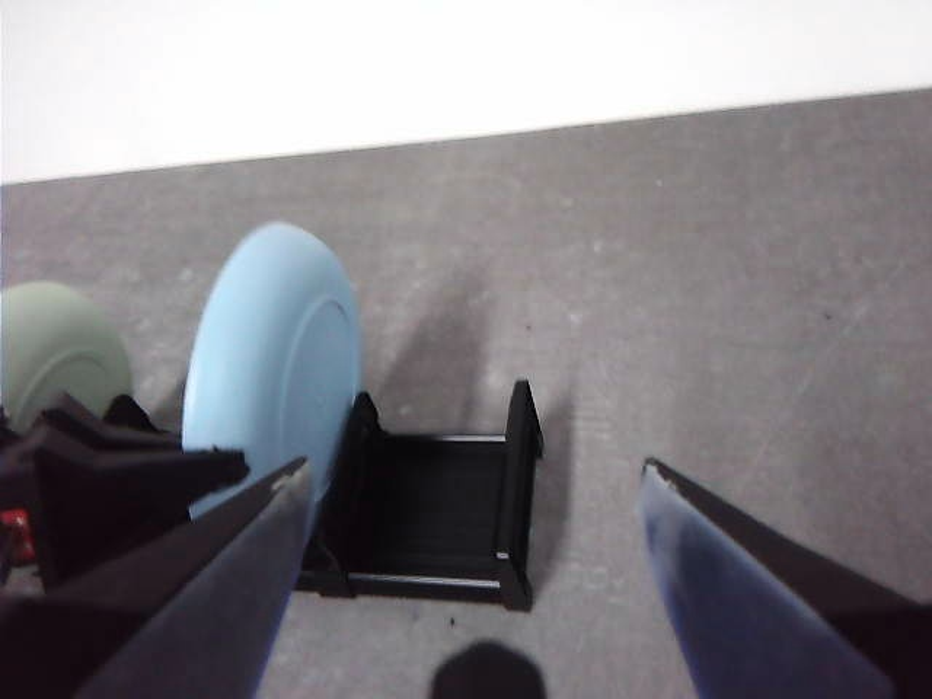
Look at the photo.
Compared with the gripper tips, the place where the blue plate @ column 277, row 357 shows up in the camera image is higher.
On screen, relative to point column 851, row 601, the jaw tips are higher.
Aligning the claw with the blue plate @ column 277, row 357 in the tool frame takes 95 mm to the left and 46 mm down.
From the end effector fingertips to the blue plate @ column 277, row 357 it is 205 mm.
